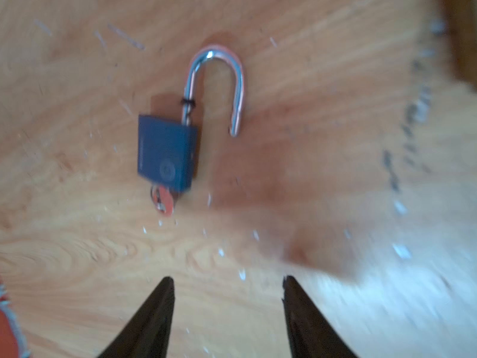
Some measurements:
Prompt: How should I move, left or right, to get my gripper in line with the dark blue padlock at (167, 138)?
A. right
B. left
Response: B

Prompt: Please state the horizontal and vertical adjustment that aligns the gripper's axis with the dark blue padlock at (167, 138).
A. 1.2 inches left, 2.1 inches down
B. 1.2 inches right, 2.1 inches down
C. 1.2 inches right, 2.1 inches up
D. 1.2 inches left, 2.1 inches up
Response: D

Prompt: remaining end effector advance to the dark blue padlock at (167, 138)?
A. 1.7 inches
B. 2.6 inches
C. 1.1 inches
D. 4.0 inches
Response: A

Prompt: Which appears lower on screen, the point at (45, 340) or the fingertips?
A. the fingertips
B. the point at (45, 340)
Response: B

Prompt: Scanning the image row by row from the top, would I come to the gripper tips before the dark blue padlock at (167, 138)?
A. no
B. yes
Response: A

